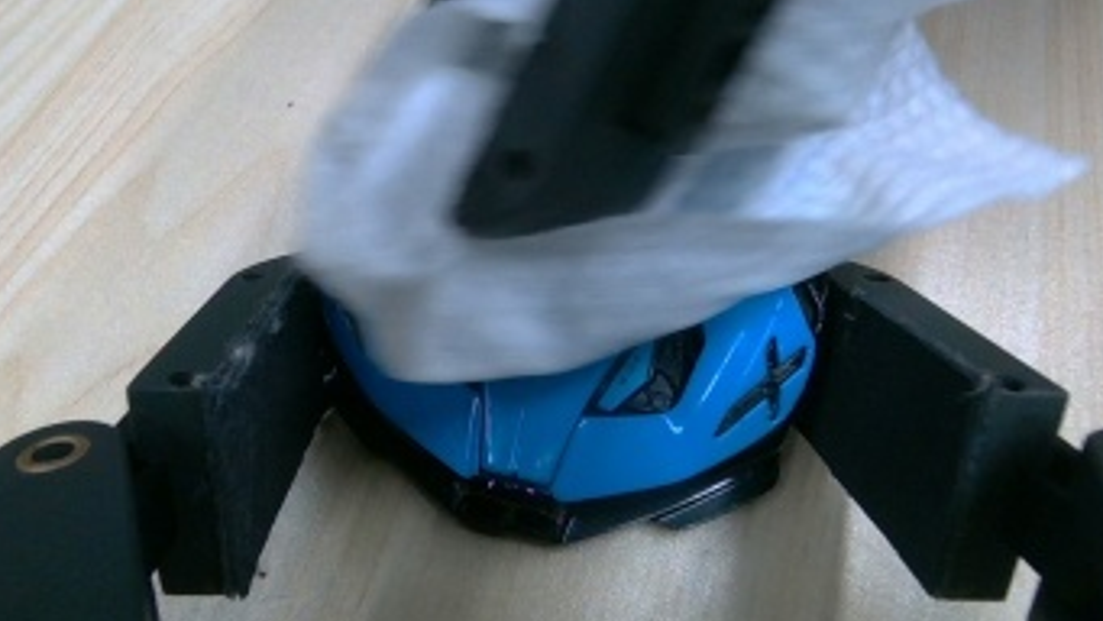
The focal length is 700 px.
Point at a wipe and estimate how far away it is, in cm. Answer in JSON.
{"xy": [845, 156], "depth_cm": 7.3}
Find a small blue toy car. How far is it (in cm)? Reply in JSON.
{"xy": [635, 438], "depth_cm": 7.6}
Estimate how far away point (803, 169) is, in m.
0.072
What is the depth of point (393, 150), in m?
0.063
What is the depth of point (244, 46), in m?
0.145
